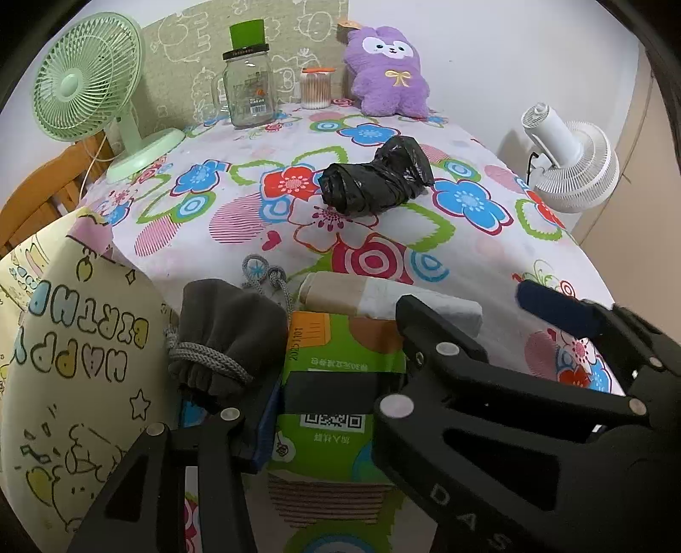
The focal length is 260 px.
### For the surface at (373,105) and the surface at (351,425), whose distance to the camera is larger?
The surface at (373,105)

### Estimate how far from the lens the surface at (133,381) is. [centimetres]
7.3 cm

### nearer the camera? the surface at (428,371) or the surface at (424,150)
The surface at (428,371)

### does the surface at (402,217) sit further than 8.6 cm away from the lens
Yes

